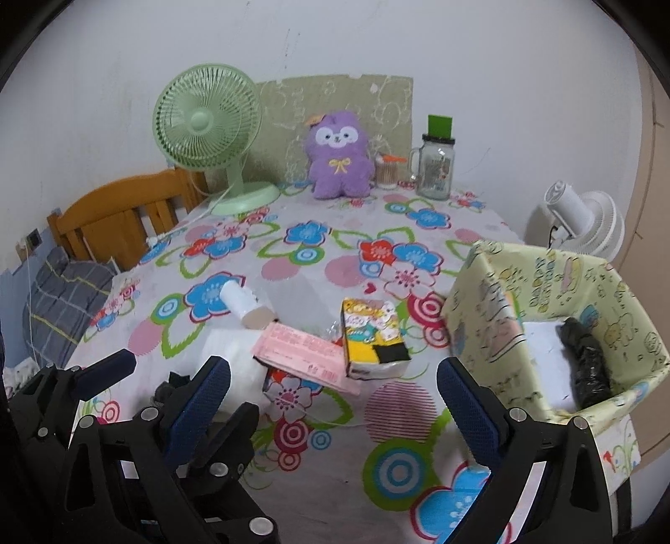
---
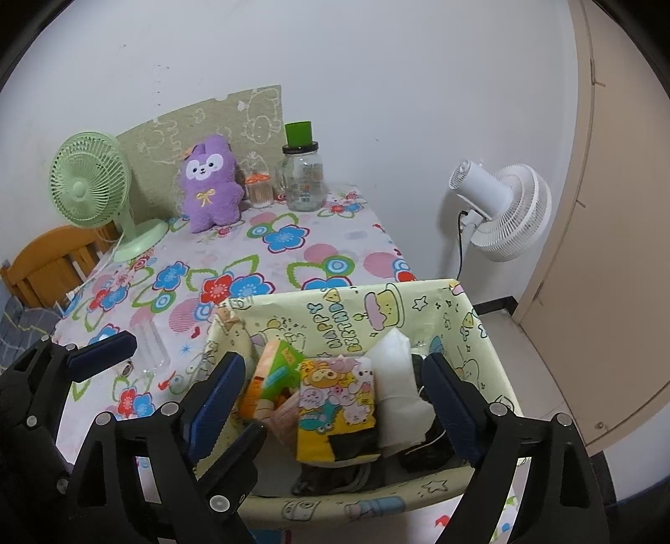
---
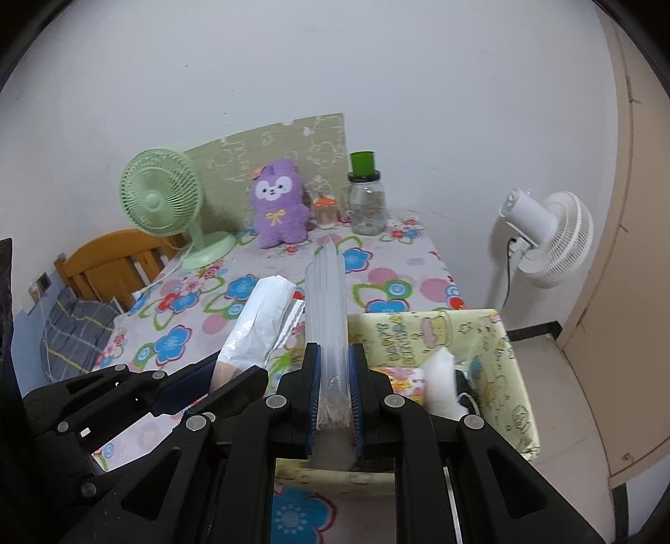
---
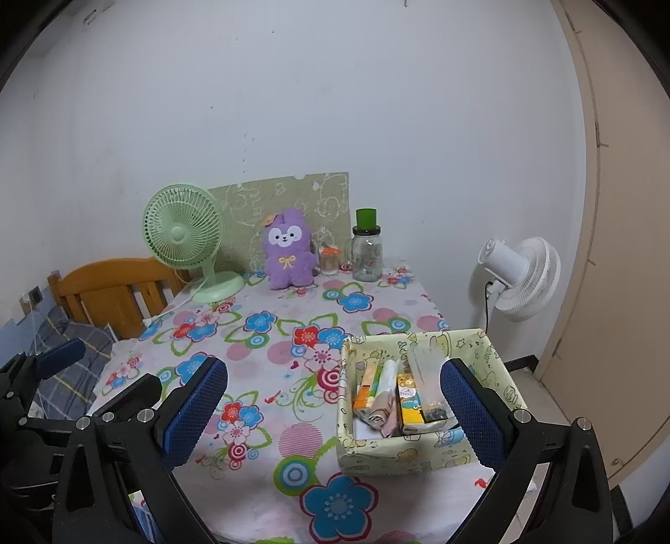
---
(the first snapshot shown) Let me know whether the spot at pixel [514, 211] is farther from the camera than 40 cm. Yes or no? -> yes
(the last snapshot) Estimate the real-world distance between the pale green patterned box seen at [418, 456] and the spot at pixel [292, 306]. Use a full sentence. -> The straight-line distance between the pale green patterned box seen at [418, 456] and the spot at pixel [292, 306] is 45.4 cm.
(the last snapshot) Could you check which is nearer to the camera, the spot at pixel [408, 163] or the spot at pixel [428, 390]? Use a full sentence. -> Of the spot at pixel [408, 163] and the spot at pixel [428, 390], the lower depth value goes to the spot at pixel [428, 390].
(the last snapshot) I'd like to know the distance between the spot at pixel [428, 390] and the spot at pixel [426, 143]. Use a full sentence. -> The spot at pixel [426, 143] lies at a distance from the spot at pixel [428, 390] of about 69.3 cm.
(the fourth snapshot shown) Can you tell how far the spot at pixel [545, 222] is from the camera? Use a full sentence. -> The spot at pixel [545, 222] appears at a camera distance of 75.3 cm.
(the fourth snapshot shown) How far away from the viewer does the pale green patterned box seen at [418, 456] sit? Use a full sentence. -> The range from the camera to the pale green patterned box seen at [418, 456] is 19.2 cm.
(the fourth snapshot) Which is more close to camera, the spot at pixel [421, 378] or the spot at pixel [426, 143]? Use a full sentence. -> Between the spot at pixel [426, 143] and the spot at pixel [421, 378], the nearer to the camera turns out to be the spot at pixel [421, 378].
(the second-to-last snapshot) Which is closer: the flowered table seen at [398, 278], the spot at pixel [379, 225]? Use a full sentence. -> Comparing the flowered table seen at [398, 278] with the spot at pixel [379, 225], the nearer to the camera is the flowered table seen at [398, 278].
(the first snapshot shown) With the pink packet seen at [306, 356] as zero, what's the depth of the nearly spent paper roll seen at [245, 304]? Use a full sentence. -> The extra depth of the nearly spent paper roll seen at [245, 304] over the pink packet seen at [306, 356] is 5.9 cm.
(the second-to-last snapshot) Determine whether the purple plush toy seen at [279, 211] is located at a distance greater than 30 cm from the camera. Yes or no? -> yes
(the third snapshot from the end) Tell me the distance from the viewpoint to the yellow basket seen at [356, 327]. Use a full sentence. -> The image puts the yellow basket seen at [356, 327] at a depth of 21.3 cm.
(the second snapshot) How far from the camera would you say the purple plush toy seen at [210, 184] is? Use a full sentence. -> In camera coordinates, the purple plush toy seen at [210, 184] has a depth of 46.7 cm.
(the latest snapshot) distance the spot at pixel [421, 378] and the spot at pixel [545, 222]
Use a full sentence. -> The distance separating the spot at pixel [421, 378] and the spot at pixel [545, 222] is roughly 96.3 cm.
